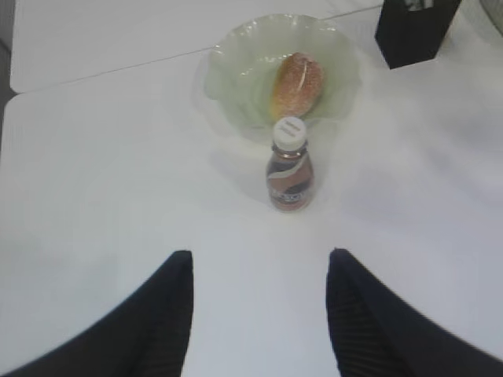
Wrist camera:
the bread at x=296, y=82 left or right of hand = right
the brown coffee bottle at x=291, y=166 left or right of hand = right
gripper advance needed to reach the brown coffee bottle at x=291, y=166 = 11.1 inches
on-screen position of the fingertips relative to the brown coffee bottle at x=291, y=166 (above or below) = below
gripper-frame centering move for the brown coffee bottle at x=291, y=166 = right 1.5 inches, then down 2.5 inches
